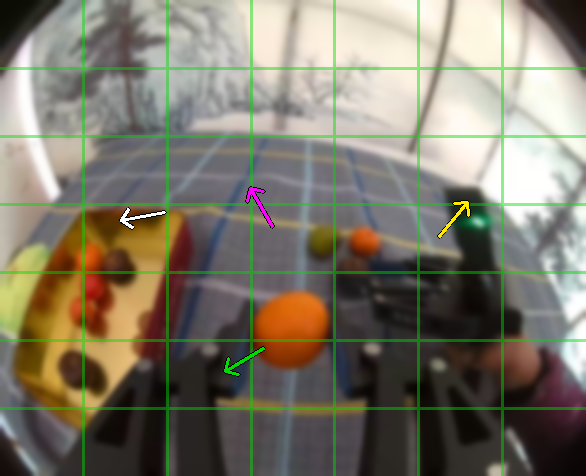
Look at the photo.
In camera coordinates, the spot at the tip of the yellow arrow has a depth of 107 millimetres.
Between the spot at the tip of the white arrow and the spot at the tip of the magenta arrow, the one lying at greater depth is the spot at the tip of the magenta arrow.
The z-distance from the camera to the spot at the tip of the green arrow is 67 millimetres.
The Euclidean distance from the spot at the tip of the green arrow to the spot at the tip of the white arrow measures 258 millimetres.
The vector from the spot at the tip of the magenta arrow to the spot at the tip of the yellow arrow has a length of 300 millimetres.
